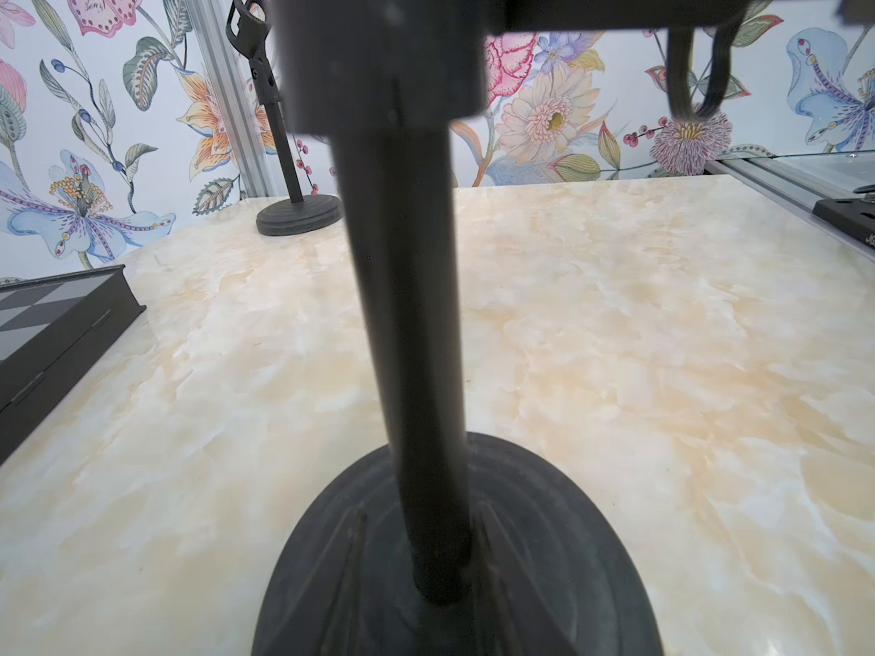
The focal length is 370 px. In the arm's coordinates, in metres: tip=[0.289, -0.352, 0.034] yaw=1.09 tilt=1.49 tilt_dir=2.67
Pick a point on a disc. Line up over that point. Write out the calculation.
Disc: at (408, 627)
Spot straight below the gripper: (434, 608)
Error right in the picture ≈ -0.004 m
Error up in the picture ≈ -0.016 m
Picture right, in the arm's axes = (cos(yaw), sin(yaw)) = (cos(1.09), sin(1.09)) = (0.462, 0.887)
Picture up, in the arm's axes = (-sin(yaw), cos(yaw)) = (-0.887, 0.462)
Move = error right · picture right + error up · picture up = -0.004 · (0.462, 0.887) + (-0.016) · (-0.887, 0.462) = (0.012, -0.011) m
Target = tip + move = (0.289, -0.352) + (0.012, -0.011) = (0.301, -0.363) m
Length of the move = √(0.012² + (-0.011)²) = 0.016 m
Lined up to begin with (within 0.02 m)? 0.016 < 0.02, so yes
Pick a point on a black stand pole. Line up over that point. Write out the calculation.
Black stand pole: at (299, 215)
Spot straight below the gripper: (434, 608)
Error right in the picture ≈ -0.152 m
Error up in the picture ≈ 0.395 m
Picture right, in the arm's axes = (cos(yaw), sin(yaw)) = (cos(1.09), sin(1.09)) = (0.462, 0.887)
Picture up, in the arm's axes = (-sin(yaw), cos(yaw)) = (-0.887, 0.462)
Move = error right · picture right + error up · picture up = -0.152 · (0.462, 0.887) + 0.395 · (-0.887, 0.462) = (-0.421, 0.048) m
Target = tip + move = (0.289, -0.352) + (-0.421, 0.048) = (-0.132, -0.304) m
Length of the move = √((-0.421)² + 0.048²) = 0.424 m
Lined up to begin with (within 0.02 m)? 0.424 ≥ 0.02, so no
